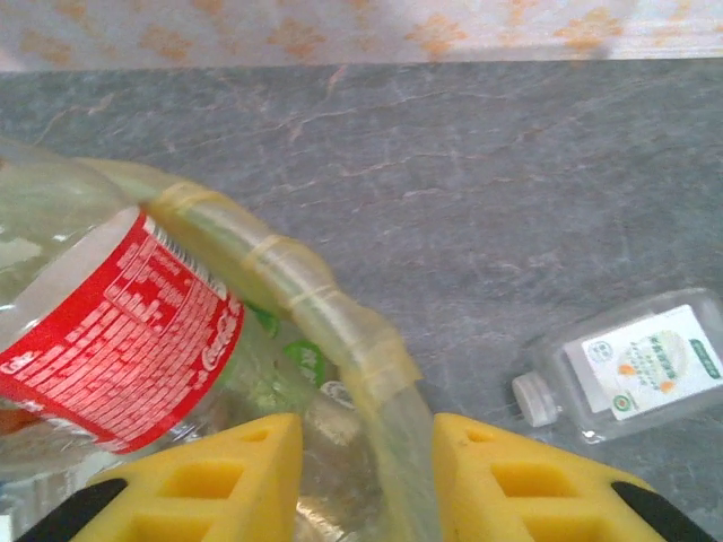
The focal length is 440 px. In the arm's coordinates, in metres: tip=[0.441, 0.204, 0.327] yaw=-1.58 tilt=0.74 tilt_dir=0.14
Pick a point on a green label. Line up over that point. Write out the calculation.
Green label: pixel (706, 360)
Going straight down, the gripper lands at: (379, 425)
Offset right in the picture ≈ 0.216 m
Offset up in the picture ≈ 0.030 m
Picture right, in the arm's axes = (cos(yaw), sin(yaw)) = (cos(-1.58), sin(-1.58)) = (-0.009, -1.000)
Picture up, in the arm's axes = (-sin(yaw), cos(yaw)) = (1.000, -0.009)
Move = offset right * picture right + offset up * picture up = 0.216 * (-0.009, -1.000) + 0.030 * (1.000, -0.009) = (0.028, -0.216) m
Target = tip + move = (0.441, 0.204) + (0.028, -0.216) = (0.469, -0.012) m
Distance to move = sqrt(0.028^2 + (-0.216)^2) = 0.218 m
Lined up before moving (within 0.02 m)? 0.218 >= 0.02, so no
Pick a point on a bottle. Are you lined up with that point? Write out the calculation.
Bottle: pixel (636, 367)
Going straight down, the gripper lands at: (379, 425)
Offset right in the picture ≈ 0.167 m
Offset up in the picture ≈ 0.026 m
Picture right, in the arm's axes = (cos(yaw), sin(yaw)) = (cos(-1.58), sin(-1.58)) = (-0.009, -1.000)
Picture up, in the arm's axes = (-sin(yaw), cos(yaw)) = (1.000, -0.009)
Move = offset right * picture right + offset up * picture up = 0.167 * (-0.009, -1.000) + 0.026 * (1.000, -0.009) = (0.024, -0.167) m
Target = tip + move = (0.441, 0.204) + (0.024, -0.167) = (0.465, 0.037) m
Distance to move = sqrt(0.024^2 + (-0.167)^2) = 0.169 m
Lined up (within 0.02 m)? 0.169 >= 0.02, so no
